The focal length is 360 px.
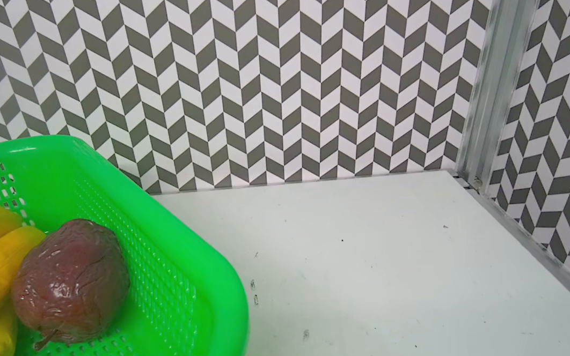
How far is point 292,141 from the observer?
1.562 ft

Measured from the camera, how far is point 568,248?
0.376 metres

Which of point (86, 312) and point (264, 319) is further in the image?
point (264, 319)

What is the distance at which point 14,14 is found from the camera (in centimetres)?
38.0

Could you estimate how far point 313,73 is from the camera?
1.463 feet

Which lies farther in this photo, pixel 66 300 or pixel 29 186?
pixel 29 186

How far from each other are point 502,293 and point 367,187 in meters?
0.186

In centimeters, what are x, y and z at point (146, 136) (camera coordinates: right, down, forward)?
(-17.7, -4.7, 45.0)

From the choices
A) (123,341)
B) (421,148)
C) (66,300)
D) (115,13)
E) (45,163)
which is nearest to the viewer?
(66,300)

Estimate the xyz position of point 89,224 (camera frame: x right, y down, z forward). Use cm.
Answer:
(-14.4, 3.3, 25.1)

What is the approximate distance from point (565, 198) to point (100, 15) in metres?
0.513

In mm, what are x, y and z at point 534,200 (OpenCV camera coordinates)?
(272, 24, 416)

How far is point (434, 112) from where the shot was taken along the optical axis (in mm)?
483

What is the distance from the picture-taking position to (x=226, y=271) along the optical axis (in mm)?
179

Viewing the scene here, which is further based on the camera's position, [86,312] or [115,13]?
[115,13]

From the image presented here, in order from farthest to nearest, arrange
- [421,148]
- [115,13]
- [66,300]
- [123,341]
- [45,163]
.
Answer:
1. [421,148]
2. [115,13]
3. [45,163]
4. [123,341]
5. [66,300]

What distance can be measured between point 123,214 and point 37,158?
16.1 centimetres

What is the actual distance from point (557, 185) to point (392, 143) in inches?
7.02

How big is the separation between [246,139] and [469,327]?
31.1cm

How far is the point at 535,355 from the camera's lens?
0.794ft

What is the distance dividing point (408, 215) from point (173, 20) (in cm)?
32.3

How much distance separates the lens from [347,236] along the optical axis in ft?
1.189

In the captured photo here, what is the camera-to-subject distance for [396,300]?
0.941 feet
